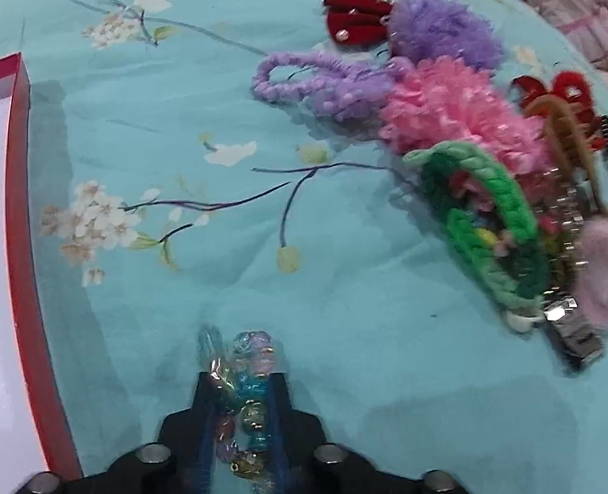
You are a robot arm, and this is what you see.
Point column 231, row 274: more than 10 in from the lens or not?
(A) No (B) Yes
A
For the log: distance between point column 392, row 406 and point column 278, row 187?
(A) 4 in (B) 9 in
A
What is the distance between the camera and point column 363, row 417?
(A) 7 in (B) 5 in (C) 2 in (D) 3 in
B
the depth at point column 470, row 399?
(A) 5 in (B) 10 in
A
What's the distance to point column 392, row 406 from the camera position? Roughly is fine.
5 in
